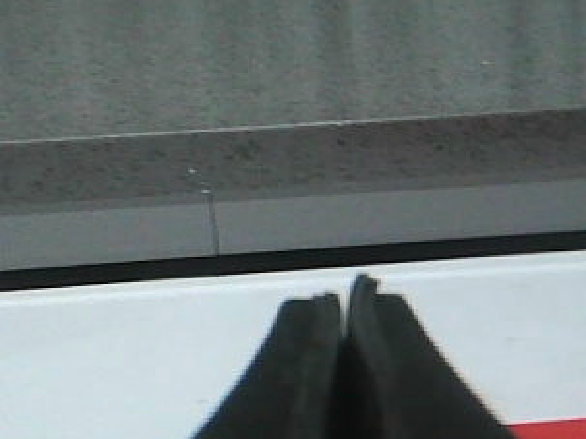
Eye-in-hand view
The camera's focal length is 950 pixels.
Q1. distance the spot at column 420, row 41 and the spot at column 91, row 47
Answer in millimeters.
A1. 239 millimeters.

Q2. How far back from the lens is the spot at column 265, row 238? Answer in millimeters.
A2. 586 millimeters.

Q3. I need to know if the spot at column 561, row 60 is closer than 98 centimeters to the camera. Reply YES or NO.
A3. YES.

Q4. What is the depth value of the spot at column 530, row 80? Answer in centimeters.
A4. 57.4 centimeters.

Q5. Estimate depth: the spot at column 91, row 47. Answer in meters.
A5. 0.692 meters.

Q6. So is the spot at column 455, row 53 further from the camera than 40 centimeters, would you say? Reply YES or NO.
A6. YES.

